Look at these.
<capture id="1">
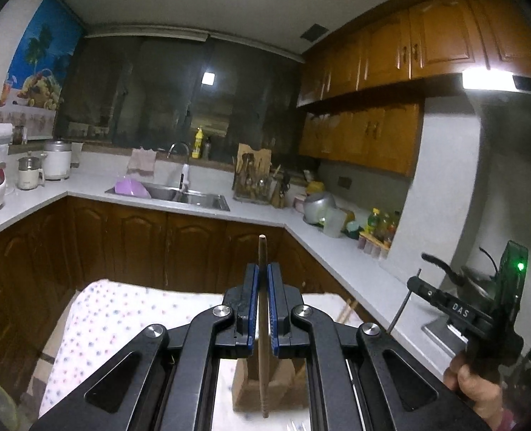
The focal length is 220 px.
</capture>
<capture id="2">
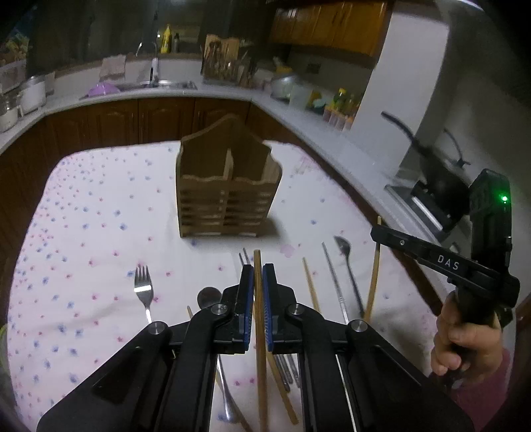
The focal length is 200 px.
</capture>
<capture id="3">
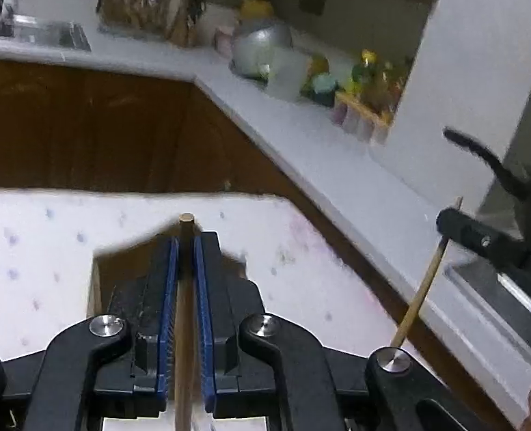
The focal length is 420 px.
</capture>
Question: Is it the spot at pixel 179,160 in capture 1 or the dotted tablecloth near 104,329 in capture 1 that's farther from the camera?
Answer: the spot at pixel 179,160 in capture 1

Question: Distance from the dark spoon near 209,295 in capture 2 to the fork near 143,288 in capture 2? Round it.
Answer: 0.1 m

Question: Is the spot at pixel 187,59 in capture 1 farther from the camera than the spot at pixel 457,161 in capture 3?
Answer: yes

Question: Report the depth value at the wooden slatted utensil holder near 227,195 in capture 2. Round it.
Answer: 0.3 m

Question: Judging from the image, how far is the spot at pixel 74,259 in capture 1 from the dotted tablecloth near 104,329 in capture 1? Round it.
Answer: 1.2 m

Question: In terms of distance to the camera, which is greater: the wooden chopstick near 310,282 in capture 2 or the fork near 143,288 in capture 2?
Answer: the wooden chopstick

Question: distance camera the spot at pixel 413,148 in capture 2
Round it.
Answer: 0.6 m

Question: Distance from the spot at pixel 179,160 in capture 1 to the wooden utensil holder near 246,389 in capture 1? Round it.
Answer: 1.6 m

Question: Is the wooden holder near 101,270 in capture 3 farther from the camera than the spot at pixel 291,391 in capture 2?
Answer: yes

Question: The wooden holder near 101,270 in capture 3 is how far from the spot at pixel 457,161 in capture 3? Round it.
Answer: 0.8 m

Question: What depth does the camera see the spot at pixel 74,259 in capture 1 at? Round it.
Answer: 1.0 m

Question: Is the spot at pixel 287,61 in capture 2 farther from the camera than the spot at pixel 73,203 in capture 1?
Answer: yes

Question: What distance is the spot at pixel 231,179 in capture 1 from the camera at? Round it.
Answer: 1.7 m

